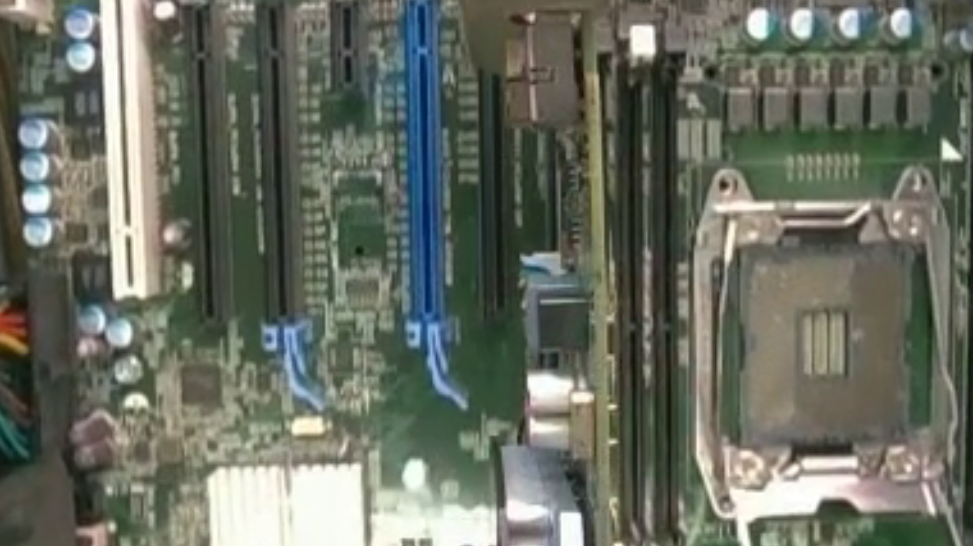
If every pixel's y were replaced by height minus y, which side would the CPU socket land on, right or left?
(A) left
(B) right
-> B
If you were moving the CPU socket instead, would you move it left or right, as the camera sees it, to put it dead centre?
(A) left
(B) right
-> A
